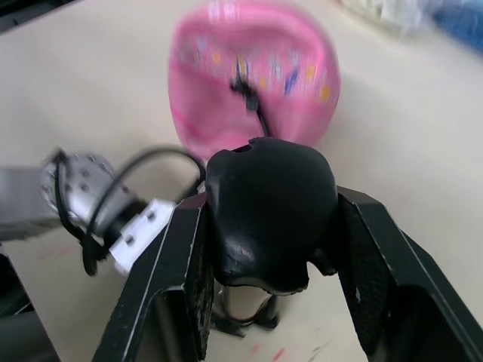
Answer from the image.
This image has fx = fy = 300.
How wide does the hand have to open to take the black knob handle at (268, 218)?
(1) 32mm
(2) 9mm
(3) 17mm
1
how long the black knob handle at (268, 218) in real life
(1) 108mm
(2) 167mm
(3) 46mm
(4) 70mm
3
